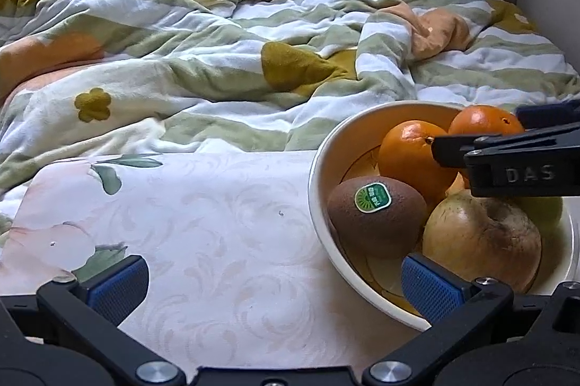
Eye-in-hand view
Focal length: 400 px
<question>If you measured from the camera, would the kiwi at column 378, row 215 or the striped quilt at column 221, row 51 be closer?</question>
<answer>the kiwi</answer>
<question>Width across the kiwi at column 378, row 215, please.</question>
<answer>about 6.0 cm</answer>
